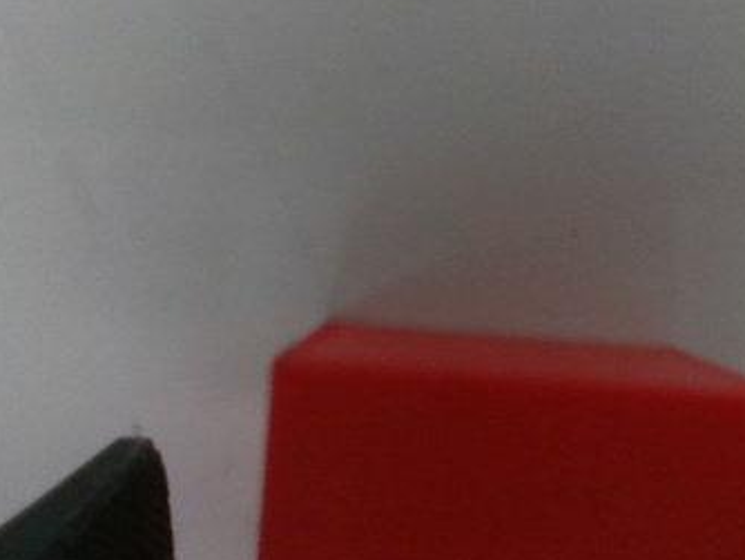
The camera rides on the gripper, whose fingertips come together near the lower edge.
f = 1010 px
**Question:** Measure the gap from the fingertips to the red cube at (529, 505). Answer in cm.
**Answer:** Around 1.7 cm to the red cube at (529, 505).

